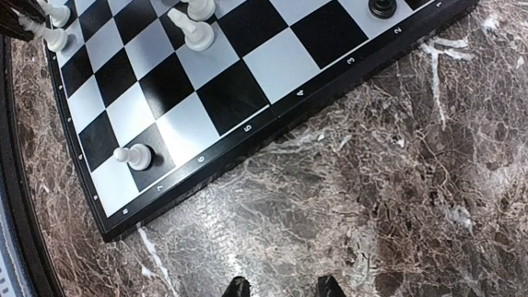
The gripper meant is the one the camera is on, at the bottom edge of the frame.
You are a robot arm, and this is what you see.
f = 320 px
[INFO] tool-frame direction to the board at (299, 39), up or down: up
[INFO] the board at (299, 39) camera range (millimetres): 168
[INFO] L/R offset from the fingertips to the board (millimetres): 9 to the right
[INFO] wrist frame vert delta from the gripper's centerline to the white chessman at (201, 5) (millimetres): 79 up
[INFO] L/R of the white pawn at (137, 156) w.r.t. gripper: left
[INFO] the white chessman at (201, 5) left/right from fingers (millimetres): 49 to the left
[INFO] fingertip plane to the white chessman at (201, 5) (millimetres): 126
